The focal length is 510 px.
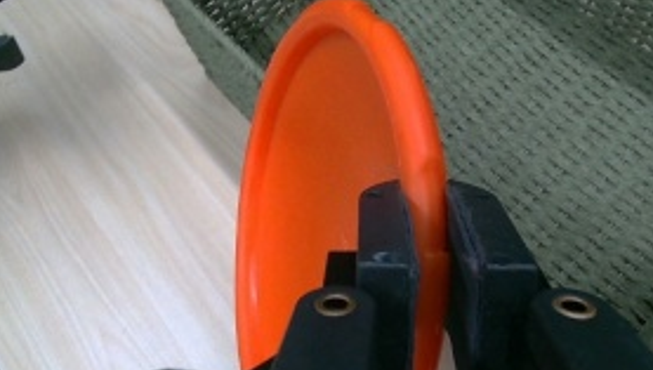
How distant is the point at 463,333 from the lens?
7.9 cm

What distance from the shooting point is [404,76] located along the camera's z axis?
4.36 inches

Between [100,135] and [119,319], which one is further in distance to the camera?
[100,135]

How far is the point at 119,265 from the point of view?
15.63 inches

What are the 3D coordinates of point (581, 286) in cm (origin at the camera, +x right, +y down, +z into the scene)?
(16.5, 6.6, 31.8)

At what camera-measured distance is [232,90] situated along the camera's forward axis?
39.4 centimetres

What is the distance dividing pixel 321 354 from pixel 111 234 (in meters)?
0.385

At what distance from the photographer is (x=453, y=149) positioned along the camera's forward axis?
1.233 feet

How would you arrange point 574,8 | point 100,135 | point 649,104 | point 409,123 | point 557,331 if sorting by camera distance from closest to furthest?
1. point 557,331
2. point 409,123
3. point 649,104
4. point 574,8
5. point 100,135

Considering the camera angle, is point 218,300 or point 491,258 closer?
point 491,258

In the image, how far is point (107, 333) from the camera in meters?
0.376

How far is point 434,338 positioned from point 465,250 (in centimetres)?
2.1

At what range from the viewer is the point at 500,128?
1.233 ft

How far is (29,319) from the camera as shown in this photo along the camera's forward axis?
1.288ft

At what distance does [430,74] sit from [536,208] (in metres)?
0.137

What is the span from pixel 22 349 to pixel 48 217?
0.101 m

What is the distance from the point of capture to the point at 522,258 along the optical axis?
0.072 m

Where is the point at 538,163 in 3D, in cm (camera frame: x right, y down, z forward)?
(15.4, -1.5, 35.9)

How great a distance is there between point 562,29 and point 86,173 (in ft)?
1.336

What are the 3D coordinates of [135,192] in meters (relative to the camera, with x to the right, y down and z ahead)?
(-0.150, 0.006, 0.421)

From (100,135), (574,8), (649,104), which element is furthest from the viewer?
(100,135)

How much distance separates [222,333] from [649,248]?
292mm

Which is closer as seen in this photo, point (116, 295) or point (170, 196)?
point (116, 295)
